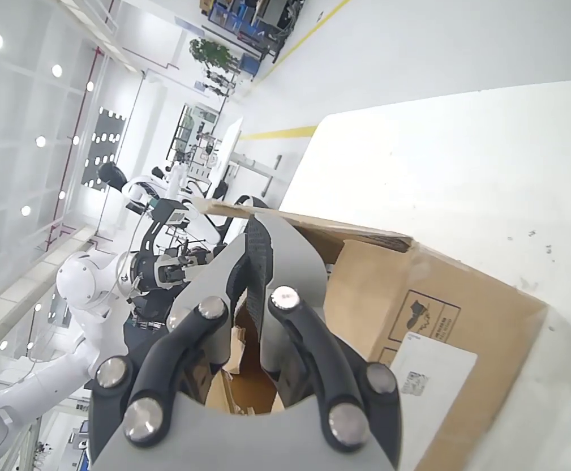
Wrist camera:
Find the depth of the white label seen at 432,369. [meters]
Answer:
0.185 meters or so.
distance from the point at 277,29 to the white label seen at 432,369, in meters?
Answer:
I'd say 5.829 meters.
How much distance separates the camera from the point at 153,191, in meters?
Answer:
Maybe 2.004 meters.
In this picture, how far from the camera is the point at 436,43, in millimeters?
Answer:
Roughly 1352 millimeters from the viewpoint.
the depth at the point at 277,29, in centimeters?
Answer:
The point at 277,29 sits about 467.5 centimeters away.
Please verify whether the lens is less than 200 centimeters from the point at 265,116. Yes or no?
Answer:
no
